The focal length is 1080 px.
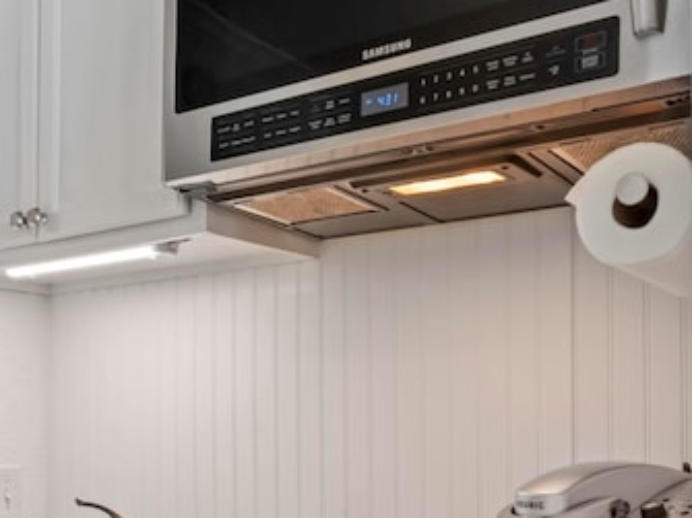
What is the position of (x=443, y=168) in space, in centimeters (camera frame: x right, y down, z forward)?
(13, -13, 150)

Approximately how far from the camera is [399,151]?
1.46 metres

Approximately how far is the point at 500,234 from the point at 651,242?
64 cm

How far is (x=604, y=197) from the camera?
1193 millimetres

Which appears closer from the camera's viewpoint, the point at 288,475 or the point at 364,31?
the point at 364,31

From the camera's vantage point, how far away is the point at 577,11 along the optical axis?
1245 mm

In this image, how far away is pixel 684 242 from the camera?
115 cm

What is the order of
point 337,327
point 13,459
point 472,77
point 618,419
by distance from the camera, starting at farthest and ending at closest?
point 13,459 > point 337,327 > point 618,419 > point 472,77

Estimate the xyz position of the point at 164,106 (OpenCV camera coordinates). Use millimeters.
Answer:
(-283, -238, 1662)

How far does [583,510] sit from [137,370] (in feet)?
4.31

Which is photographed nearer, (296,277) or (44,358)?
(296,277)

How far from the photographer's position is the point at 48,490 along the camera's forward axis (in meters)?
2.43

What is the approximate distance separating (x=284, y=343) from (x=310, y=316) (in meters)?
0.08

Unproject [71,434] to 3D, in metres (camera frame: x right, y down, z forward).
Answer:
(-0.62, 0.40, 2.40)

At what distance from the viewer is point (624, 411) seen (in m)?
1.65

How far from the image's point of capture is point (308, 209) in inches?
69.5

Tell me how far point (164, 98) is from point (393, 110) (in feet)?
1.45

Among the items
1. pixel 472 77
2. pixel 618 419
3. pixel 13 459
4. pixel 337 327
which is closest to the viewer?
pixel 472 77

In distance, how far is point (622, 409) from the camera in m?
1.65

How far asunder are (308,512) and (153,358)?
50 cm

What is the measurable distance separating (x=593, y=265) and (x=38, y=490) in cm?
139

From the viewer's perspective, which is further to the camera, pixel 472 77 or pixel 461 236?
pixel 461 236

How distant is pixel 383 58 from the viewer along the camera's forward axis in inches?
55.5
